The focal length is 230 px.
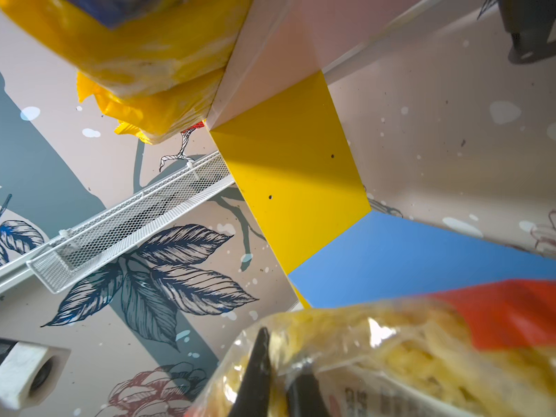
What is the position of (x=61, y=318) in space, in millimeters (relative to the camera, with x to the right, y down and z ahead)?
(-361, 171, 393)

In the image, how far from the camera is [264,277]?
0.57 metres

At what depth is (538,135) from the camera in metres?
0.30

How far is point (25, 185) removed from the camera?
1.187ft

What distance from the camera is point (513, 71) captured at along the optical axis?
0.960ft

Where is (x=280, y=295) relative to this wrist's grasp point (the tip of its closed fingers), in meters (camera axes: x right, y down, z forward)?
(0.008, 0.157, 0.505)

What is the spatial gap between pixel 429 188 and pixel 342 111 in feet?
0.76

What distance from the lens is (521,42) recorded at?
7.28 inches

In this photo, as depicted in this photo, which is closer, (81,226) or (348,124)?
(81,226)

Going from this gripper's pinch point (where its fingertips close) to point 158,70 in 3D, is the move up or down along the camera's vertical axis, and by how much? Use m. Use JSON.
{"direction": "up", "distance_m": 0.098}

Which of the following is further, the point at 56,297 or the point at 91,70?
the point at 56,297

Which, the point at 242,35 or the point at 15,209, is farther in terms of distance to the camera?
the point at 15,209

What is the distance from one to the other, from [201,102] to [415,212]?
0.50m

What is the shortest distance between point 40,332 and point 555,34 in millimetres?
692

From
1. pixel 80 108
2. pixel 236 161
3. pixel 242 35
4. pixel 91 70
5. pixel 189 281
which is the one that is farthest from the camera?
pixel 189 281

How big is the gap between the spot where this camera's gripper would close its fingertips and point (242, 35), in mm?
119

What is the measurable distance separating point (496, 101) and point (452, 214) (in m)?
0.20

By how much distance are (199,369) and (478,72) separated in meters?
0.70

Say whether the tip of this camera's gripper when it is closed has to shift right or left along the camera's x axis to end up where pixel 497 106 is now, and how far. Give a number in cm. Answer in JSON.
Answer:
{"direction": "right", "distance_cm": 30.4}

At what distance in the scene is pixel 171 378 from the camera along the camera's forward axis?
48.3cm

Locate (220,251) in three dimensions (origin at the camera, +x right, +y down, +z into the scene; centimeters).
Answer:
(-12.6, 8.9, 52.1)

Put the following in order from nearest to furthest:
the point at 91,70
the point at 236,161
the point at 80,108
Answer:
the point at 91,70 < the point at 236,161 < the point at 80,108

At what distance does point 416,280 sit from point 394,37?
0.35 meters

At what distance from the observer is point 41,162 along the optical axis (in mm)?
368

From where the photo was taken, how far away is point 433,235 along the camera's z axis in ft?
1.06

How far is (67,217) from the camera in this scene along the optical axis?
1.274 feet

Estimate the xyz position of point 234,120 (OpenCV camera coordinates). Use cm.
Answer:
(-6.2, -11.8, 33.4)
